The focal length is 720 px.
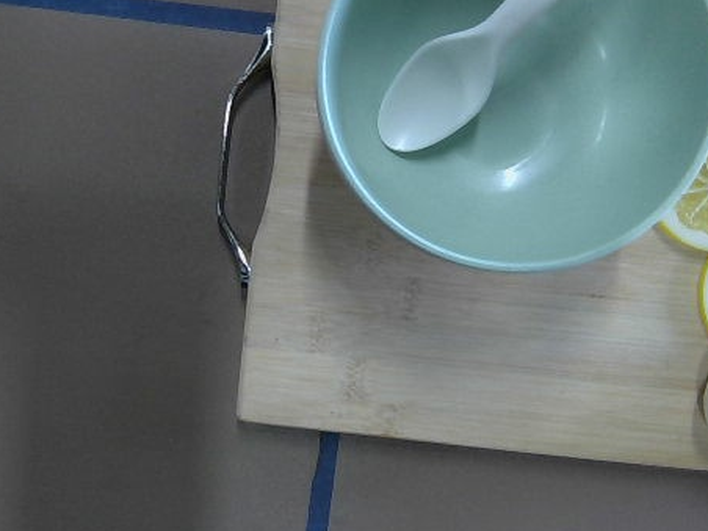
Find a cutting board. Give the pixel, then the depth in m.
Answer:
[462,342], 0.324 m

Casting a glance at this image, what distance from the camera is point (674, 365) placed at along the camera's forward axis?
331 mm

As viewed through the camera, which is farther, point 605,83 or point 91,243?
point 91,243

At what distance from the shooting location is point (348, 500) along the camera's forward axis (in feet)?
1.09

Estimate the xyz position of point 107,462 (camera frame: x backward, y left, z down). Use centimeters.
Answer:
(-32.6, 11.3, 9.0)

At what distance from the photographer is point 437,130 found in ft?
0.95

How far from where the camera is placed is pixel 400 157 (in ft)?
0.96

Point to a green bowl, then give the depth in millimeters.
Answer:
(588, 121), 292 millimeters

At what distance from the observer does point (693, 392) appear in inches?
13.06

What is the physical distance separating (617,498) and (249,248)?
20.3cm

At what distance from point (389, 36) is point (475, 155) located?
6.0 centimetres

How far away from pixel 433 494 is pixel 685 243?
158 millimetres

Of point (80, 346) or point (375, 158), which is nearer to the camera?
point (375, 158)

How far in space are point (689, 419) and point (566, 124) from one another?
14.5 centimetres

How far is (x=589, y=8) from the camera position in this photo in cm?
28.3

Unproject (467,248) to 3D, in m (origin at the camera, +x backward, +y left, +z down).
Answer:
(-0.259, -0.040, -0.006)

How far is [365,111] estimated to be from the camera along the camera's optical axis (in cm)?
28.3

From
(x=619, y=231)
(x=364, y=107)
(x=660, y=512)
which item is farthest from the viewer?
(x=660, y=512)

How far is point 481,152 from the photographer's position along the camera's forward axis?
30.2 centimetres
